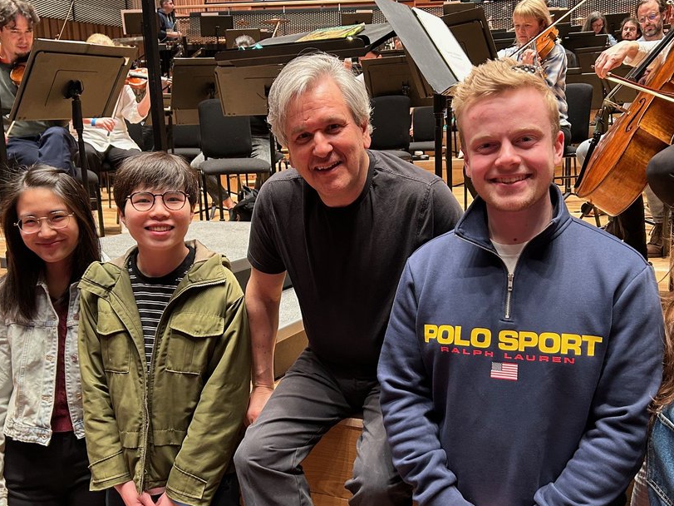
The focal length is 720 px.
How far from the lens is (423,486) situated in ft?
3.77

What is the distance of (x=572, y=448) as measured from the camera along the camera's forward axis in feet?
3.61

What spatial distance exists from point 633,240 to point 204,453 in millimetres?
1670

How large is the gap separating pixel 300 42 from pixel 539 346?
2.50 metres

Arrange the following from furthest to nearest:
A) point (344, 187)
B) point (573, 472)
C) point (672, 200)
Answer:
point (672, 200) → point (344, 187) → point (573, 472)

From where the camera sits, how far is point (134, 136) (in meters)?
5.68

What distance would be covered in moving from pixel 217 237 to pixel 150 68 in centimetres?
83

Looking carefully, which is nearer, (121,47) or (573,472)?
(573,472)

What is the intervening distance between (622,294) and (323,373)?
67 centimetres

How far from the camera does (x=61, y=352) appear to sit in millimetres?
1663

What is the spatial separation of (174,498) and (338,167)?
0.75m

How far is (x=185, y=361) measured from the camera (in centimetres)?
151

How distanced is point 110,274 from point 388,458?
71 centimetres

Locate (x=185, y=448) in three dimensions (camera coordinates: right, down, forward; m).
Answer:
(-0.31, 0.40, 1.48)

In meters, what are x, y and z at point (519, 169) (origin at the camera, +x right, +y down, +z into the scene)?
(0.28, -0.13, 1.11)

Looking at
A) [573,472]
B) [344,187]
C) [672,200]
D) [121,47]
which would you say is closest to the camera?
[573,472]

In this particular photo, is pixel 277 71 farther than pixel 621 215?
Yes

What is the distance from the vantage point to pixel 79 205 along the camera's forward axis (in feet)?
5.49

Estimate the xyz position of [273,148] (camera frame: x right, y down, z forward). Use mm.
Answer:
(-370, -611, 4224)

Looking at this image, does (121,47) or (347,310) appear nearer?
(347,310)

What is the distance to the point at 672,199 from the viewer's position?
2.13 metres

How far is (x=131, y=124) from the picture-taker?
5486 millimetres

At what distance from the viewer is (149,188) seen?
4.94ft
